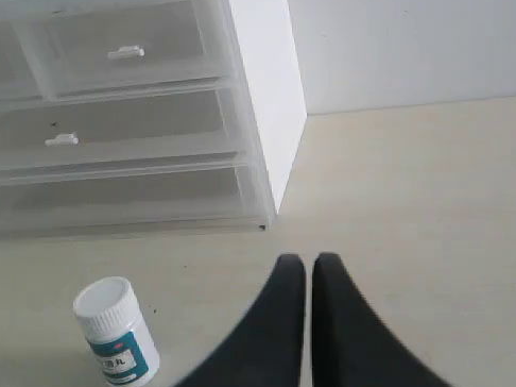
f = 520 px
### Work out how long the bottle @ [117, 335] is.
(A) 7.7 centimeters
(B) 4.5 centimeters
(A) 7.7 centimeters

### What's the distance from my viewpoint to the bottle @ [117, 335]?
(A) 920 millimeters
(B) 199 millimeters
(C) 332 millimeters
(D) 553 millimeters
(C) 332 millimeters

